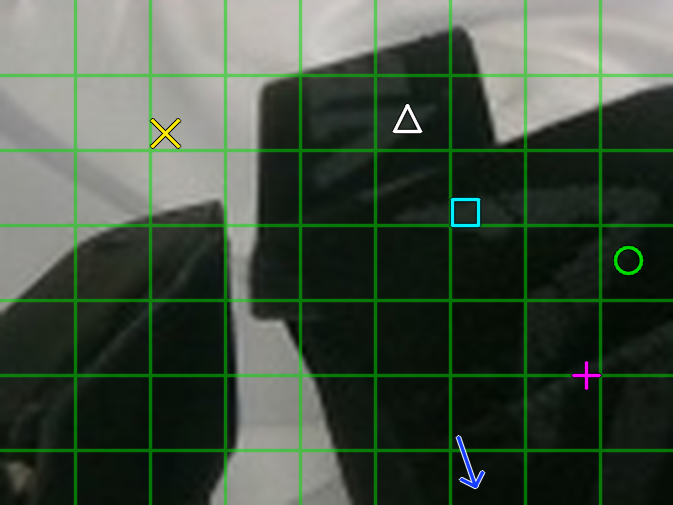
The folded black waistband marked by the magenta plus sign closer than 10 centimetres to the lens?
yes
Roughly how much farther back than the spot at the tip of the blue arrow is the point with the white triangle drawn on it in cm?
9.9 centimetres
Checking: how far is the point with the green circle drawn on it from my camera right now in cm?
8.1 centimetres
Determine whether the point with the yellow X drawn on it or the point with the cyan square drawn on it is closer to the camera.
the point with the cyan square drawn on it
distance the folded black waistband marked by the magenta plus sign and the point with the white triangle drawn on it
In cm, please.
10.2 centimetres
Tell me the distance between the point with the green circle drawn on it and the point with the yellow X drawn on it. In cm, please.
17.9 centimetres
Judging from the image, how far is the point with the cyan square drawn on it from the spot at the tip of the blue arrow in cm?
2.0 centimetres
